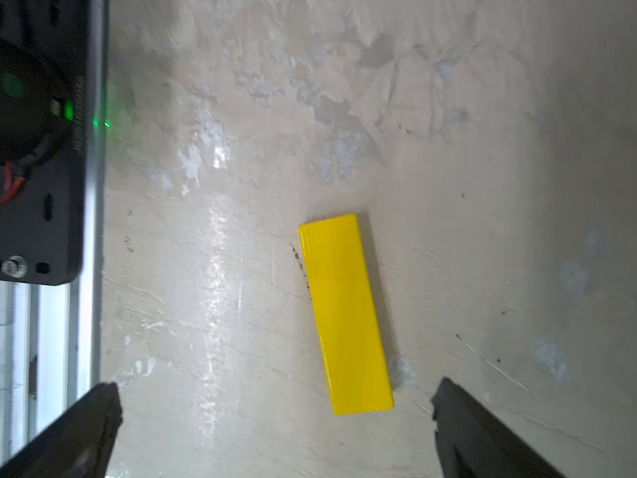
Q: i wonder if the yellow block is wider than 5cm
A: No.
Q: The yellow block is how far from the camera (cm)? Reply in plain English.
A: The depth of the yellow block is 16.8cm.
